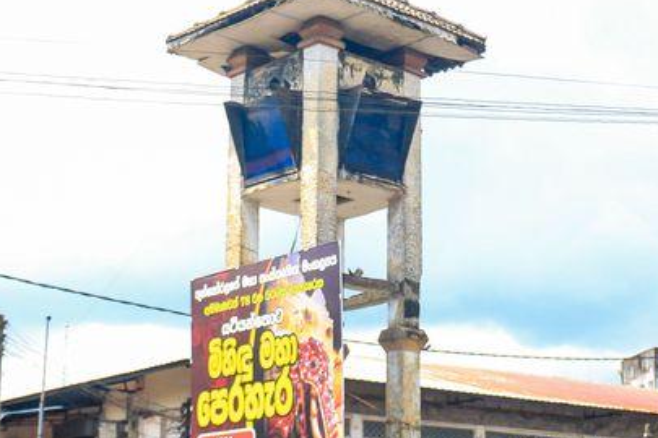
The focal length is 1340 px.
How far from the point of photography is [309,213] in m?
23.6

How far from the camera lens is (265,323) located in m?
22.5

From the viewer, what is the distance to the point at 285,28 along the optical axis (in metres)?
25.0

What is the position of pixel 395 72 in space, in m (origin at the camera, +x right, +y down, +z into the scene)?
(1.27, -2.78, 25.57)

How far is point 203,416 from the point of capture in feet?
76.7

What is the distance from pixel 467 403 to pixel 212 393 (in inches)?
464

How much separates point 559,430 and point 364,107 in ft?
49.5

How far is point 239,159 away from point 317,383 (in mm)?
6218

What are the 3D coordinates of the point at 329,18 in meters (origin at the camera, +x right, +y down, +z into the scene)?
(0.01, -3.62, 24.50)

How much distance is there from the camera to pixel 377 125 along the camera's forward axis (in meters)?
25.2

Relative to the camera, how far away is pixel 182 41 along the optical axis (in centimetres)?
2588

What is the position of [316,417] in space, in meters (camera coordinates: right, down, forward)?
(-0.20, 3.15, 21.09)

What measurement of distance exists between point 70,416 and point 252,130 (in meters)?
14.3

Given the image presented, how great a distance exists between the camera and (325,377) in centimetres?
2113

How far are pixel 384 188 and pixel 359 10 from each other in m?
3.32

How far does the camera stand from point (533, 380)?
131 feet

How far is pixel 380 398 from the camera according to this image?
105ft
